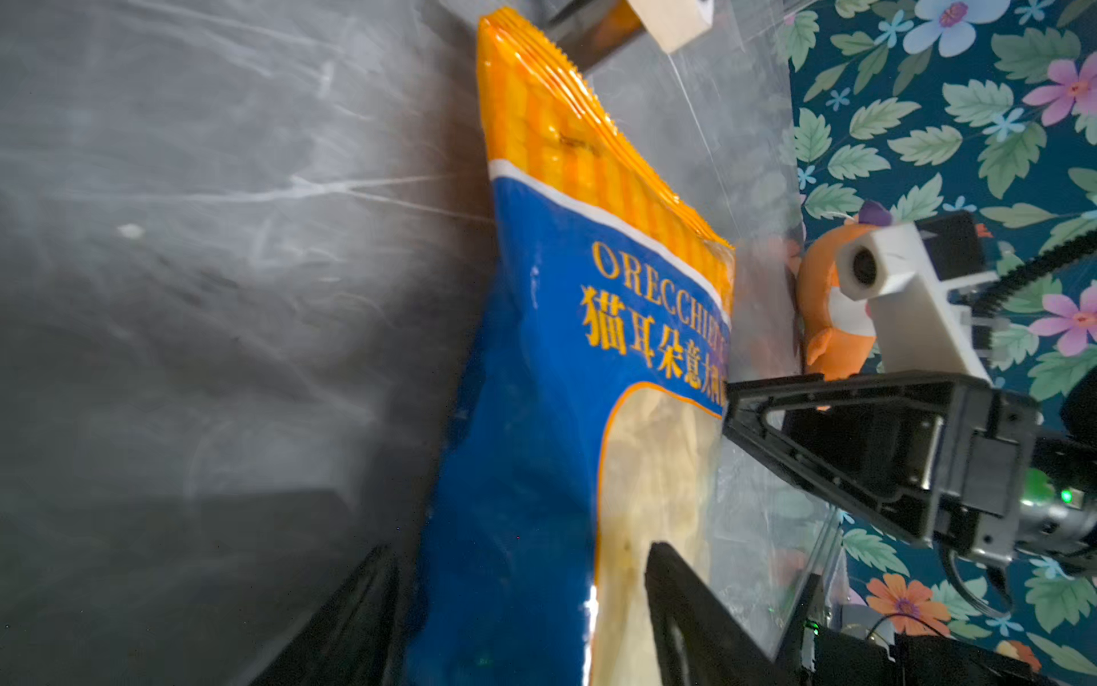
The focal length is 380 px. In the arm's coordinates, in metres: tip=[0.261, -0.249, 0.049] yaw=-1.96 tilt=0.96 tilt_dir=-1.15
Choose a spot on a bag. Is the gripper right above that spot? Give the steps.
Bag: at (580, 461)
Going straight down, the gripper lands at: (523, 569)
Offset right in the image: about 0.005 m
Offset up in the image: about 0.025 m
Image right, in the arm's axes = (cos(yaw), sin(yaw)) = (cos(-1.96), sin(-1.96)) = (-0.379, -0.925)
Image up, in the arm's axes = (-sin(yaw), cos(yaw)) = (0.925, -0.379)
Move = offset right * image right + offset up * image up = 0.005 * (-0.379, -0.925) + 0.025 * (0.925, -0.379) = (0.021, -0.014) m
Goal = tip + move = (0.261, -0.249) + (0.021, -0.014) = (0.282, -0.263) m
Length of the move = sqrt(0.021^2 + (-0.014)^2) = 0.025 m
Lined up (within 0.02 m)? 0.025 >= 0.02, so no
